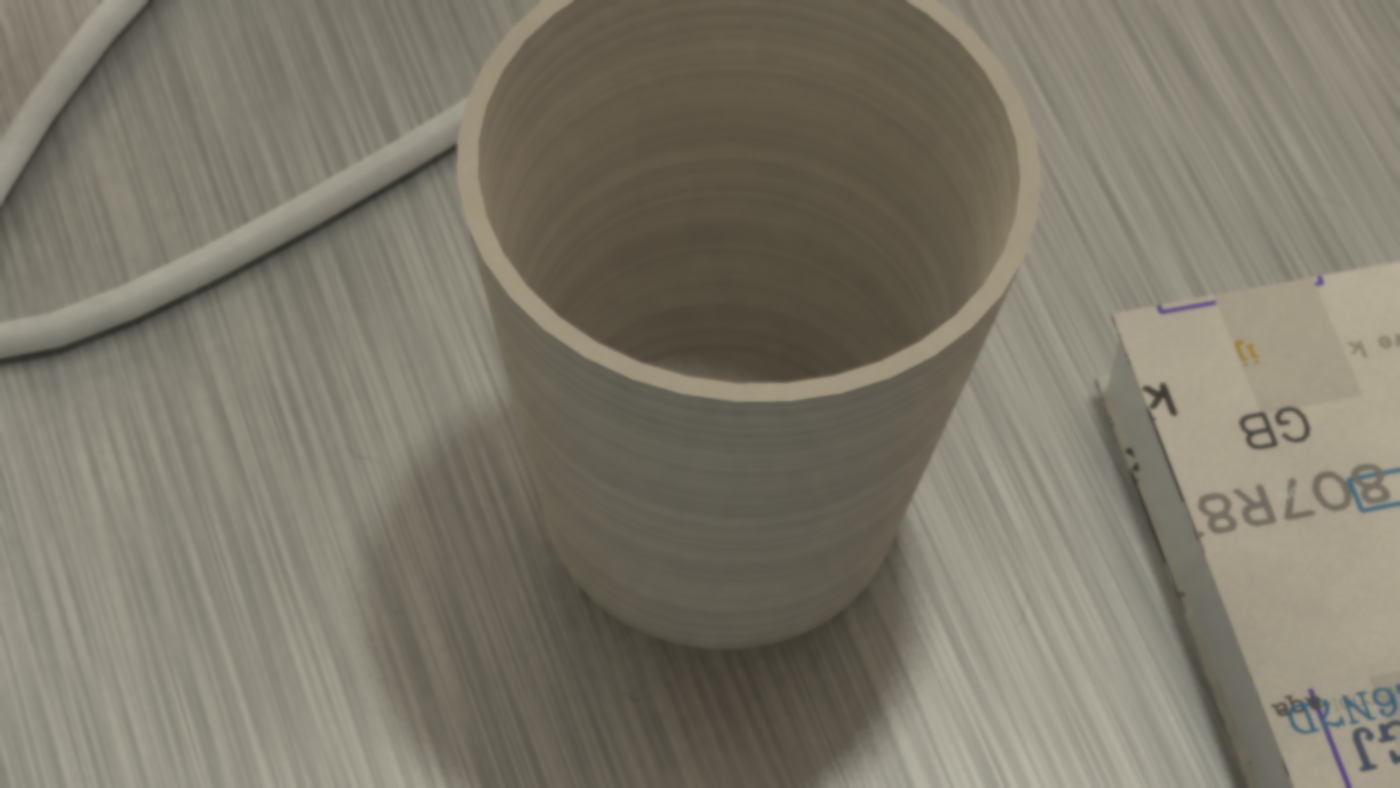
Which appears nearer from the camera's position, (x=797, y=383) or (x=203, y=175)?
(x=797, y=383)

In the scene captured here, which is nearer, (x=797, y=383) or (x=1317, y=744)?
(x=797, y=383)

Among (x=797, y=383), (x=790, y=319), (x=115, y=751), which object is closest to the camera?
(x=797, y=383)

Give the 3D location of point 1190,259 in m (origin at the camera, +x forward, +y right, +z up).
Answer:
(0.579, 0.086, 0.024)

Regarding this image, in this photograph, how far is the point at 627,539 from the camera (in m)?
0.502

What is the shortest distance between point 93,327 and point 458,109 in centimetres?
7.6

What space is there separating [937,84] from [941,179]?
0.64 inches

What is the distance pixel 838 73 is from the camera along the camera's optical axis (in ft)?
1.668

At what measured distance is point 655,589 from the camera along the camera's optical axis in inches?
20.25

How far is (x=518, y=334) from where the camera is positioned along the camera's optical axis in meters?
0.467

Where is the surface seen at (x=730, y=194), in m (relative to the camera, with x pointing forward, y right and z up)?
(0.532, 0.005, 0.032)

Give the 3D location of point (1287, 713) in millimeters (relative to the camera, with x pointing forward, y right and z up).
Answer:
(506, 90, -49)

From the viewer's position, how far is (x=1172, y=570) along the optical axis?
1.777 feet

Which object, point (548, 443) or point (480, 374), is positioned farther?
point (480, 374)

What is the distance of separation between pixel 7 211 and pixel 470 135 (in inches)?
5.25

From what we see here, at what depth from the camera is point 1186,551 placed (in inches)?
21.08

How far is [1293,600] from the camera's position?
1.698 ft

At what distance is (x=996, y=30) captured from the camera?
1.990 feet

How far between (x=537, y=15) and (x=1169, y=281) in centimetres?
14.3

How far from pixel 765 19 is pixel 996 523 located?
3.84 inches

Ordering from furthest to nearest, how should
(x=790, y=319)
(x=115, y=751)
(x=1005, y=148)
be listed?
(x=790, y=319), (x=115, y=751), (x=1005, y=148)

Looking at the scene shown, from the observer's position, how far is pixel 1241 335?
54.6 centimetres

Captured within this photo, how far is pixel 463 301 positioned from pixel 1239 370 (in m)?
0.132
